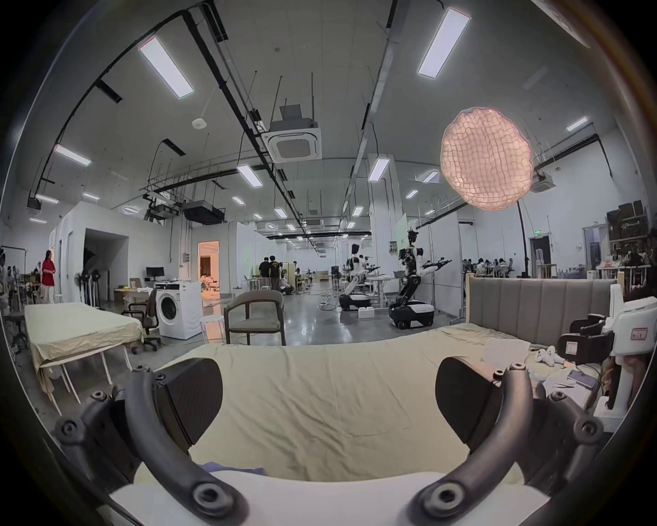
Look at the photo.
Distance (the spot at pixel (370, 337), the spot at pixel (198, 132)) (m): 7.01
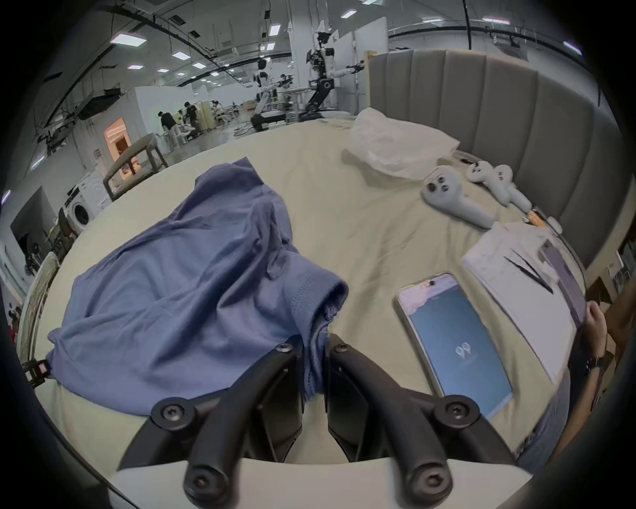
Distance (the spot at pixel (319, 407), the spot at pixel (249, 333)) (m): 0.08
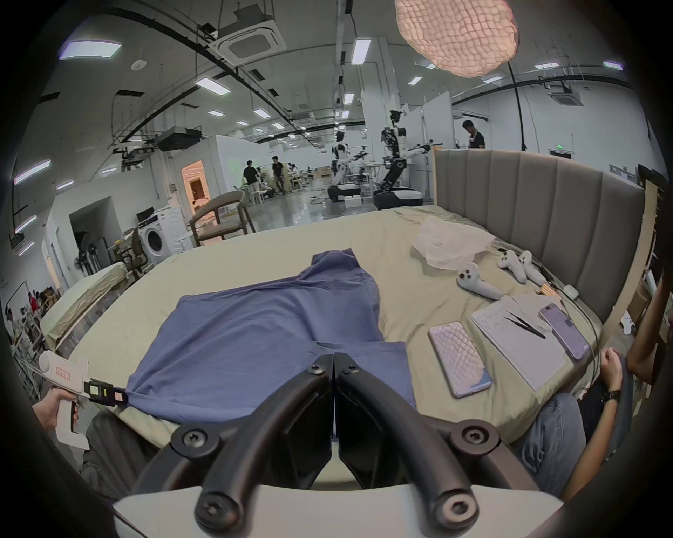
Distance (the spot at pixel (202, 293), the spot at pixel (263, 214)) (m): 4.40
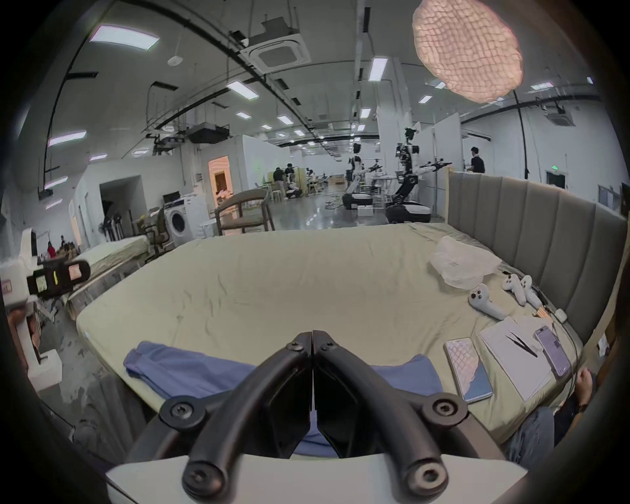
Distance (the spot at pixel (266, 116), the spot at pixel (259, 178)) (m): 2.88
